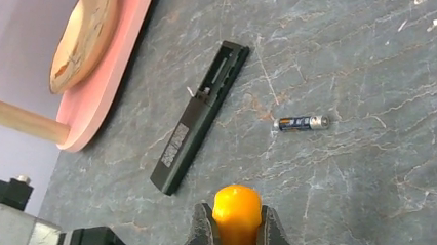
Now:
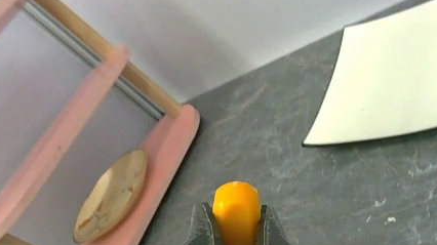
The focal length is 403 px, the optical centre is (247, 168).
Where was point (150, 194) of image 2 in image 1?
[124, 26]
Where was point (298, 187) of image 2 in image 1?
out of view
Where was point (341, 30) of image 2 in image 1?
out of view
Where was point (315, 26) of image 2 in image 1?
out of view
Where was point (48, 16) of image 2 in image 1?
out of view
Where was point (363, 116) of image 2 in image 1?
out of view
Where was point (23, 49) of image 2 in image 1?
out of view
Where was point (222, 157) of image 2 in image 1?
out of view
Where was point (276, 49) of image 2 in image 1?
out of view
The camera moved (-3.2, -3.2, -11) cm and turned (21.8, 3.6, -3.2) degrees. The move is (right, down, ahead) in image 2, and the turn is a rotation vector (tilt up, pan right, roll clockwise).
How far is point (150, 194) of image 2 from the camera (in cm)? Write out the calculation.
Same point in image 1: (124, 26)
Lens distortion: small
Without the rotation = (124, 26) rotated by (-21.8, -3.6, 3.2) degrees = (107, 177)
Parallax in x = 107 - 150 = -43 px
Pixels from centre = 107 - 247 = -140 px
Depth = (focal length × move right - pixels from centre × move ahead) / parallax = (403 × (-3.2) - (-140) × (-11)) / (-43) = (-1289.6 - 1540) / (-43) = -2829.6 / (-43) = 65.8 cm
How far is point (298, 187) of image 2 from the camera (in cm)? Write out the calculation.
Same point in image 1: out of view, so can't triangulate
Estimated depth ≈ 47.1 cm
